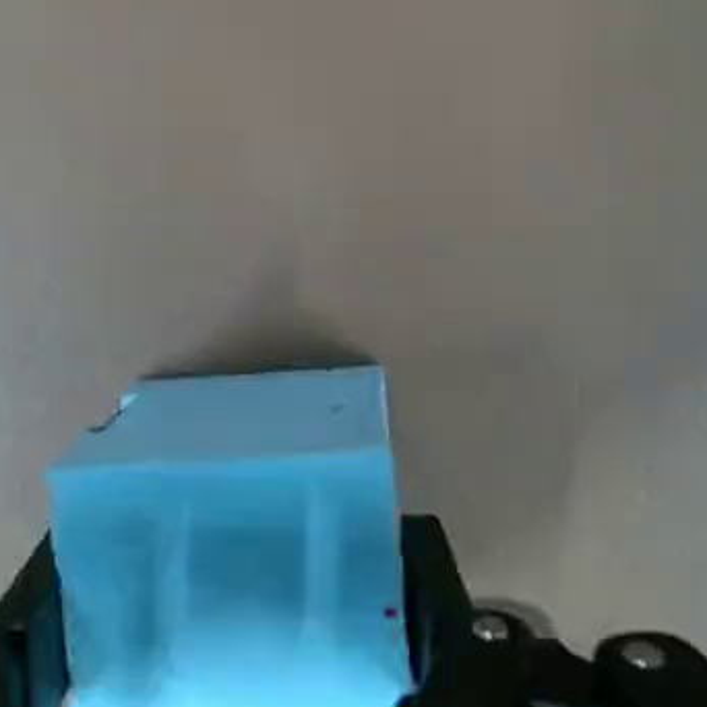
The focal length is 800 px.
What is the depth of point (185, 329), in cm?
18.9
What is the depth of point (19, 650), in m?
0.113
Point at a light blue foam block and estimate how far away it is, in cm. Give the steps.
Pixel: (226, 521)
Edges: (64, 582), (397, 556)
Apparent size = sqrt((397 - 64)^2 + (582 - 556)^2) = 334 px
Physical size: about 5.4 cm
Distance from the camera = focal length * physical size / apparent size = 800 * 5.4 / 334 = 12.9 cm
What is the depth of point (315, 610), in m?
0.127
